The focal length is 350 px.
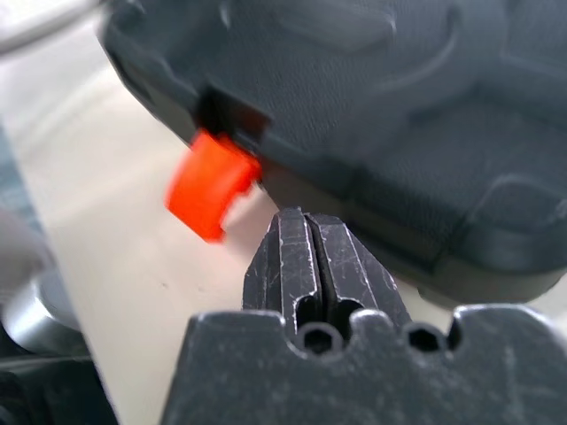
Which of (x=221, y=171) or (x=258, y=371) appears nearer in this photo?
(x=258, y=371)

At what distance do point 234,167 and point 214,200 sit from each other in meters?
0.015

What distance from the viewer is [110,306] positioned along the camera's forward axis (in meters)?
0.170

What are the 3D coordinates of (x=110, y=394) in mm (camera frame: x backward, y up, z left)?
(-152, -80, 74)

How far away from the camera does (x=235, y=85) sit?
12.0cm

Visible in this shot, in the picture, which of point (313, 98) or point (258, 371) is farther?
point (313, 98)

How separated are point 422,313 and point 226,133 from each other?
9.8 cm

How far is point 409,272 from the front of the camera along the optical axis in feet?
0.364

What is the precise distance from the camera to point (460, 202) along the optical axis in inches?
3.83

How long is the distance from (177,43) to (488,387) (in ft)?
0.463

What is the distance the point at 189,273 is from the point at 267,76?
3.89 inches

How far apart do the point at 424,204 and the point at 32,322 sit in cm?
35.9

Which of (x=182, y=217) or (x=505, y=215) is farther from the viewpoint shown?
(x=182, y=217)

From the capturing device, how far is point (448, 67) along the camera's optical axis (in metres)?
0.121

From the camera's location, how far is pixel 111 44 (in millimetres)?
149

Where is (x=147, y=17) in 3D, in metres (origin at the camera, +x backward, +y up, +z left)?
(-0.142, 0.080, 0.054)

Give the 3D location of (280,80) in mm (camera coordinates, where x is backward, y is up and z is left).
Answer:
(-118, 45, 0)

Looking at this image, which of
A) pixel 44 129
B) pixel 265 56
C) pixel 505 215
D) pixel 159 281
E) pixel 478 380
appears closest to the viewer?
pixel 478 380

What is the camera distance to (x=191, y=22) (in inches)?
5.37

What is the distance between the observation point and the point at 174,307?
162 millimetres

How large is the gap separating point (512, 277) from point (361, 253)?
0.049 metres

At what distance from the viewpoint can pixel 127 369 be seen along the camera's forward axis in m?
0.154

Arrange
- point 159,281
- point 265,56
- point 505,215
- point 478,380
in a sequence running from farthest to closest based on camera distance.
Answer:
point 159,281
point 265,56
point 505,215
point 478,380
